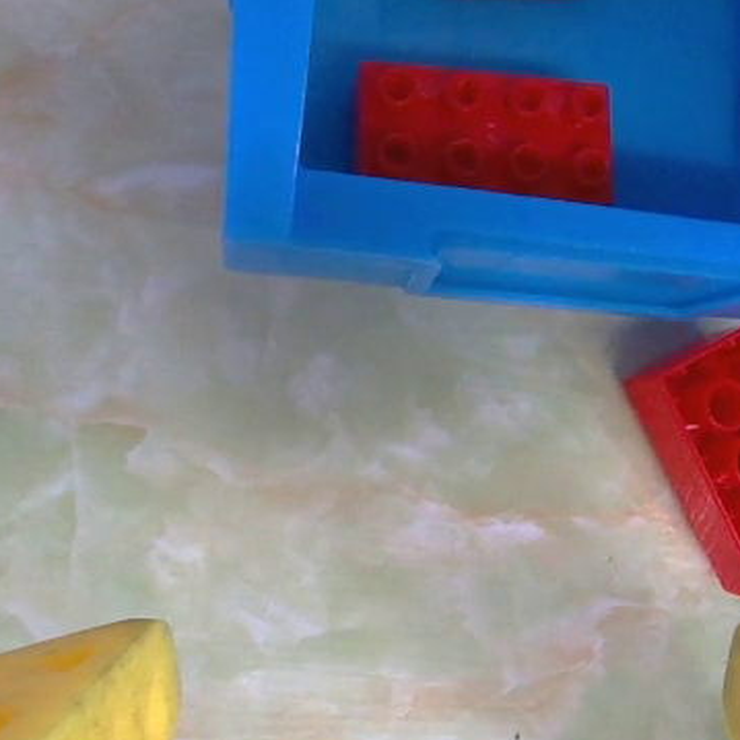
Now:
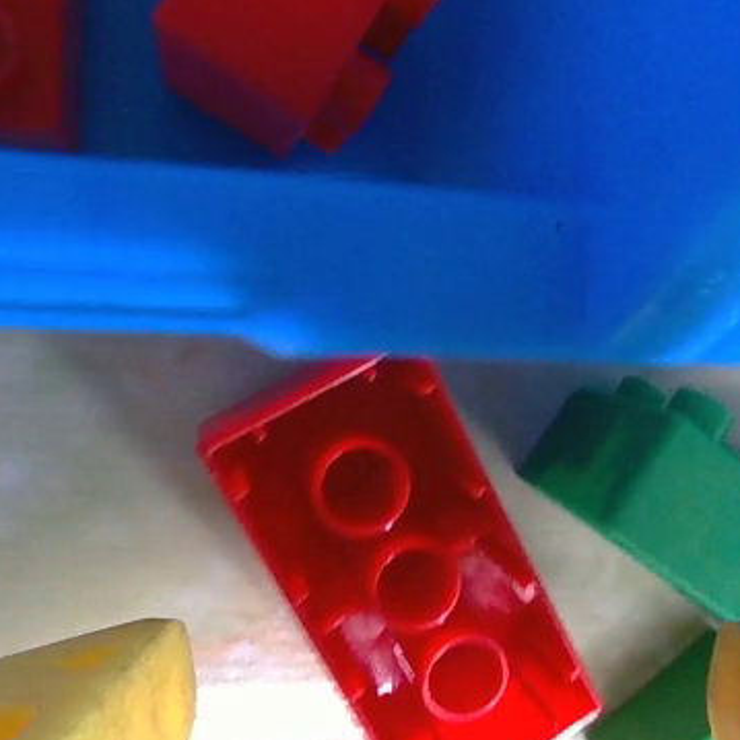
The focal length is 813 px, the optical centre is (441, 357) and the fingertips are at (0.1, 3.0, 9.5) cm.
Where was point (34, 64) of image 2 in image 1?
[610, 175]
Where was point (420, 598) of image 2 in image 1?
out of view
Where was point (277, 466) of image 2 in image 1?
[688, 390]
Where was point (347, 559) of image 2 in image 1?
[721, 444]
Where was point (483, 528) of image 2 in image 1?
out of view
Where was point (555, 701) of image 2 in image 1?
out of view
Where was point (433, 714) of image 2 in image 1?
out of view
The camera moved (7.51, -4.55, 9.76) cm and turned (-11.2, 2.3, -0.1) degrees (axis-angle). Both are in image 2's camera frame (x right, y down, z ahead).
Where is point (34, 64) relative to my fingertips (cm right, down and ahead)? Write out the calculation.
Match in image 1: (610, 175)
Lens distortion: small
Without the rotation = (610, 175) rotated by (11.2, -2.3, 0.1) degrees = (587, 1)
Shift in x = 587 - 34 = 553 px
Pixels from centre = 587 - 441 = 146 px
Depth = (focal length * move right - pixels from centre * move ahead) / shift = (813 * 7.51 - 146 * 9.76) / 553 = (6105.63 - 1424.96) / 553 = 4680.67 / 553 = 8.5 cm
Right of the camera = (x - centre x) * depth / focal length = (34 - 441) * 8.5 / 813 = -4.3 cm
Down from the camera = (y - centre y) * depth / focal length = (64 - 357) * 8.5 / 813 = -3.1 cm
Offset = (right, down, depth) - fingertips = (-4.3, -3.1, 8.5) - (0.1, 3.0, 9.5) = (-4.4, -6.1, -1.0) cm
Between the fingers? no
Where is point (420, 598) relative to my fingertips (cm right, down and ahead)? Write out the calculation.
Match in image 1: out of view, so can't triangulate
Depth by eye ≈ 11.3 cm
Right of the camera = (x - centre x) * depth / focal length = (420 - 441) * 11.3 / 813 = -0.3 cm
Down from the camera = (y - centre y) * depth / focal length = (598 - 357) * 11.3 / 813 = 3.3 cm
Offset = (right, down, depth) - fingertips = (-0.3, 3.3, 11.3) - (0.1, 3.0, 9.5) = (-0.4, 0.3, 1.8) cm
Between the fingers? maybe
